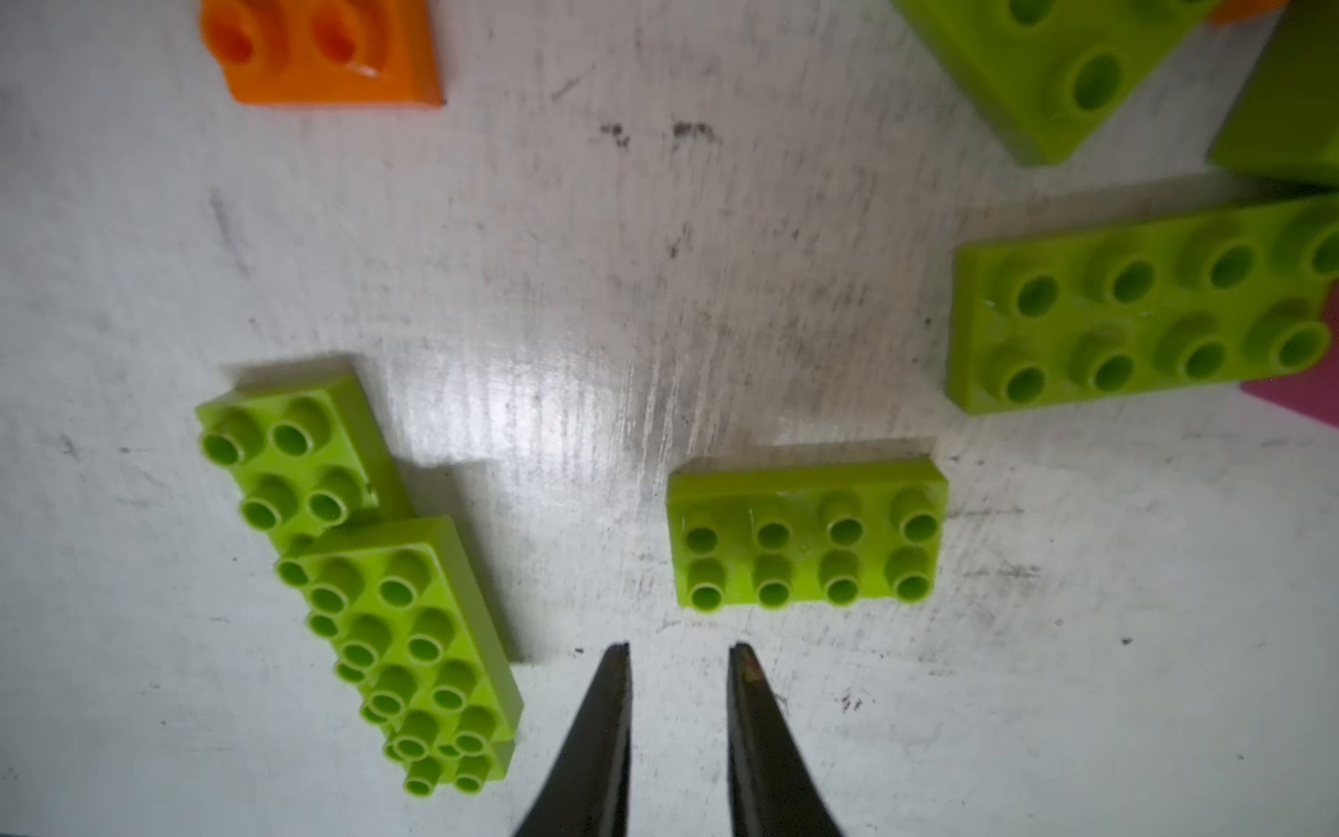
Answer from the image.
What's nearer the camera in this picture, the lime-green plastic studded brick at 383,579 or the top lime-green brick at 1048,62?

The top lime-green brick is nearer.

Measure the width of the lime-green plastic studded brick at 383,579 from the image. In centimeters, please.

4.0 cm, roughly.

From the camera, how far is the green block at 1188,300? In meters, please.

I'd estimate 0.088 m.

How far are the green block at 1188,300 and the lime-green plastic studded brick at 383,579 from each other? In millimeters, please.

Somewhere around 171 mm.

